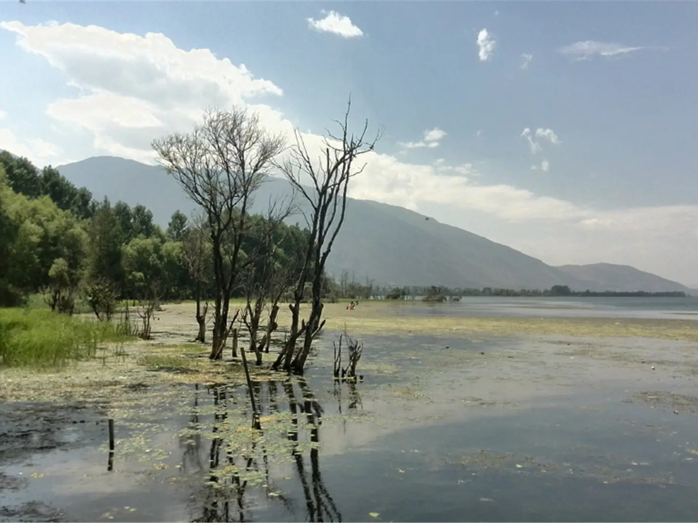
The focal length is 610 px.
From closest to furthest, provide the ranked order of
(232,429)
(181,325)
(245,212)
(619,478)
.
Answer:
(619,478) < (232,429) < (245,212) < (181,325)

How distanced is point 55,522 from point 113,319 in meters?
39.1

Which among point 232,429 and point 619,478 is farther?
point 232,429

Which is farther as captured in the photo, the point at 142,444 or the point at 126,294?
the point at 126,294

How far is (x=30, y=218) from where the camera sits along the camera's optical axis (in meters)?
49.9

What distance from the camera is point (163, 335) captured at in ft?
105

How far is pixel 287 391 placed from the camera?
1616 cm

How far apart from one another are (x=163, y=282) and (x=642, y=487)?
75.8 metres

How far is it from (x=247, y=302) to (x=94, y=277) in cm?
4440

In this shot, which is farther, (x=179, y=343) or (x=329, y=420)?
(x=179, y=343)

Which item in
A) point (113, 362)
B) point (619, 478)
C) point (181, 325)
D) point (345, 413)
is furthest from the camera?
point (181, 325)

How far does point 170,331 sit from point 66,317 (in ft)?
21.5

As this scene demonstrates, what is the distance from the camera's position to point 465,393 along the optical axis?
16123 millimetres

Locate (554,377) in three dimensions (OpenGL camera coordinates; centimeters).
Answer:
(658, -372, -1924)

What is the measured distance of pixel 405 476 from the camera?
9097mm

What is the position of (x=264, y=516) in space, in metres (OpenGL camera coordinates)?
(-1.02, -3.08, -7.35)

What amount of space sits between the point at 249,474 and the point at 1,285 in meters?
33.5

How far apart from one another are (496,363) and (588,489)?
1423 cm

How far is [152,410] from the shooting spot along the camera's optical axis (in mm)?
13147

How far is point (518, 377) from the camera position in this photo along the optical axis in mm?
19106

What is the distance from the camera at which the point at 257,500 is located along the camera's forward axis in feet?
25.9

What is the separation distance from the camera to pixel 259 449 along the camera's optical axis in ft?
33.4

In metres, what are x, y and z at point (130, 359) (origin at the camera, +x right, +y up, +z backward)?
(-7.63, -3.41, -21.44)
